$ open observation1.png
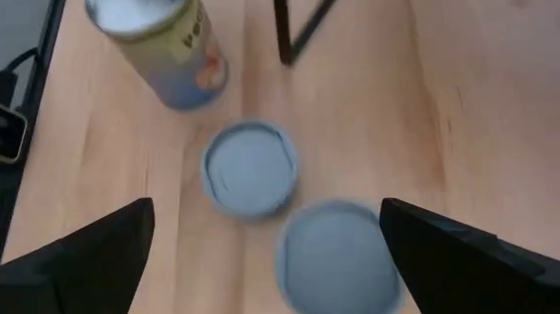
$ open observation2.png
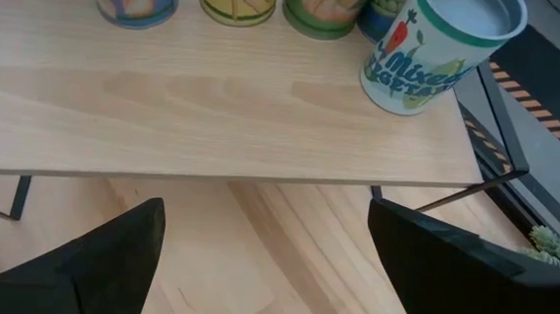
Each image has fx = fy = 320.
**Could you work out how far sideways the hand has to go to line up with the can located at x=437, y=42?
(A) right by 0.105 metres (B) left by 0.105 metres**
A

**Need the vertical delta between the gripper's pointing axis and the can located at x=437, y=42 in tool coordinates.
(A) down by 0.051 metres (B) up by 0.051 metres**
B

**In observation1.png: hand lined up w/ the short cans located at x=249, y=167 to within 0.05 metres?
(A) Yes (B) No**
A

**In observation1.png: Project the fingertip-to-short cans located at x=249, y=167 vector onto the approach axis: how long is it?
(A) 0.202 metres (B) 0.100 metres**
B

